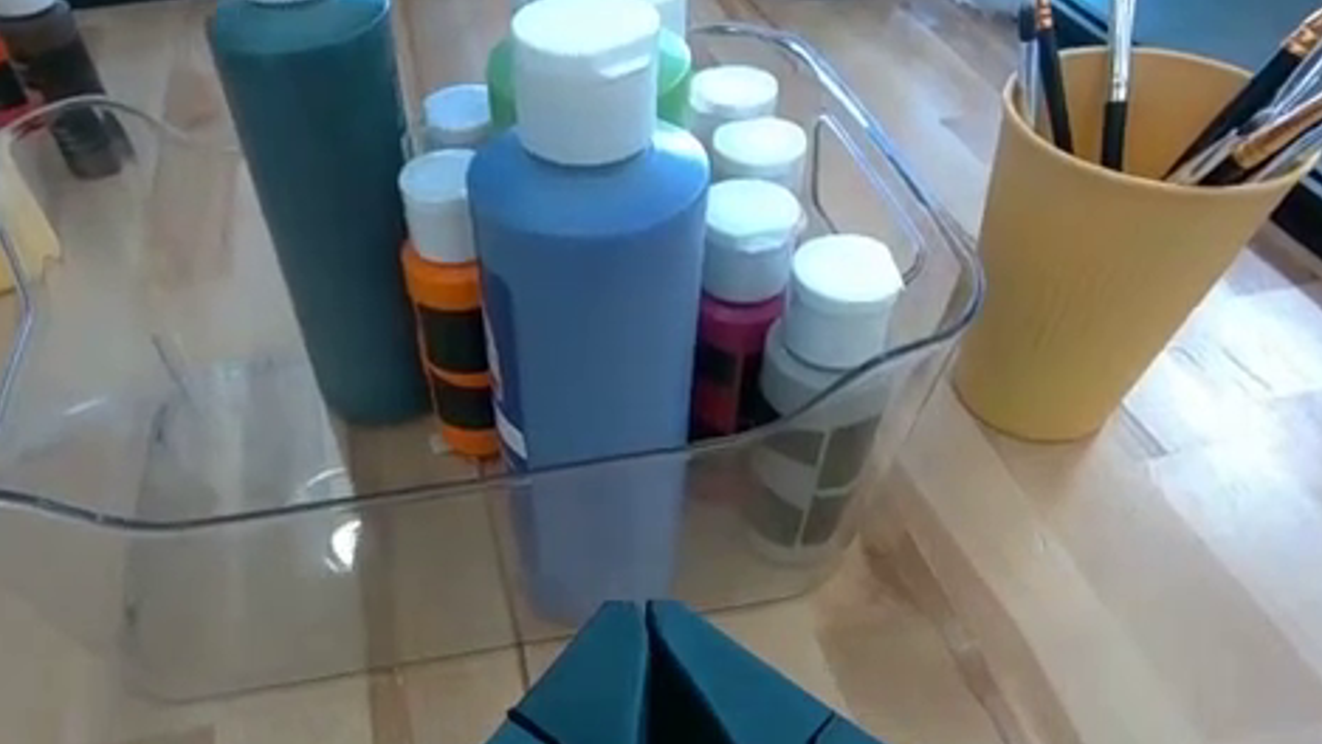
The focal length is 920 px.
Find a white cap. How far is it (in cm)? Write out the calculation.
Pixel: (587, 35)
Opposite edges: (514, 78), (655, 78)
Span in pixels = 655 − 514 = 141 px
Actual span ≈ 2.7 cm
Distance from the camera = focal length × actual span / span in pixels = 920 × 2.7 / 141 = 17.6 cm
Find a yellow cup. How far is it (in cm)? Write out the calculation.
Pixel: (1106, 246)
Opposite edges: (996, 153), (1190, 308)
Span in pixels = √((1190 − 996)² + (308 − 153)²) = 248 px
Actual span ≈ 7.2 cm
Distance from the camera = focal length × actual span / span in pixels = 920 × 7.2 / 248 = 26.7 cm
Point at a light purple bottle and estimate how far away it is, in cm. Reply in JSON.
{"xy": [587, 178], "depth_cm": 17.7}
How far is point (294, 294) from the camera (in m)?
0.297
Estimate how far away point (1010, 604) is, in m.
0.276
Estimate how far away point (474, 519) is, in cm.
21.2
